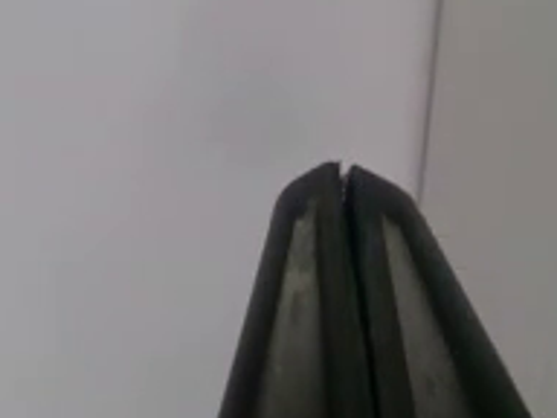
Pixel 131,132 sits 0.700m from the camera.
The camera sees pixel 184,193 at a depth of 0.735m.
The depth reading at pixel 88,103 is 0.681m.
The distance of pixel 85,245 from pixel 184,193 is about 0.092m.
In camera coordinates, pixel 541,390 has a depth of 0.515m.
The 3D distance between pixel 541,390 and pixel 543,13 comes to 0.200m.
